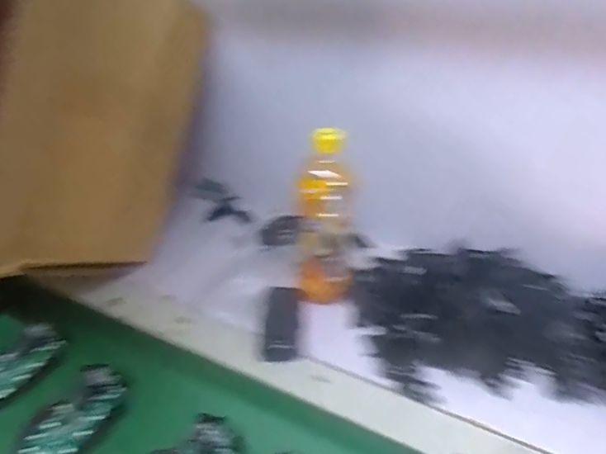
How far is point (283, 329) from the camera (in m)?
0.56
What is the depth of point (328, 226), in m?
0.54
